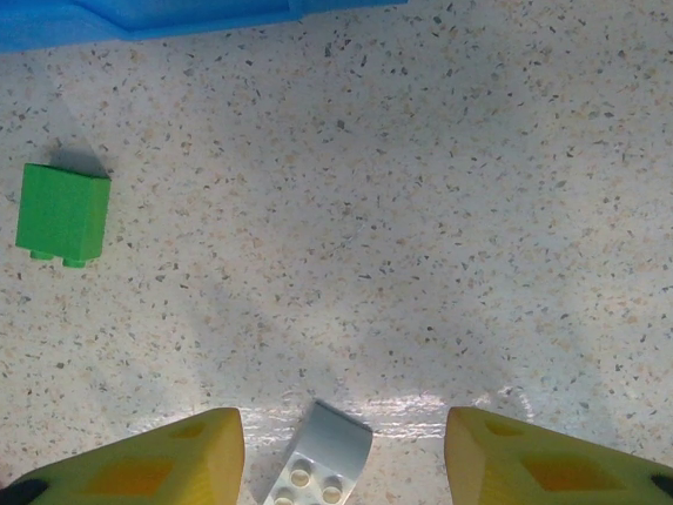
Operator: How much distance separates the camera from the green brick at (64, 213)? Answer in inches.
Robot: Looks like 7.9 inches.
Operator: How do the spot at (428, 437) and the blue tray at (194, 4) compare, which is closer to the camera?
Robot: The blue tray at (194, 4) is closer.
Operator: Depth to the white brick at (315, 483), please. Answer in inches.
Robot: About 8.0 inches from the camera.
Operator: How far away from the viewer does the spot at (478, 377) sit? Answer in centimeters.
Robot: That's 21.2 centimeters.
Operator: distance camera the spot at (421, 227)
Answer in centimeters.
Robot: It's roughly 20.6 centimeters from the lens.
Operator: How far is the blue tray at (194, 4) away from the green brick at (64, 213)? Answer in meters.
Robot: approx 0.107 meters
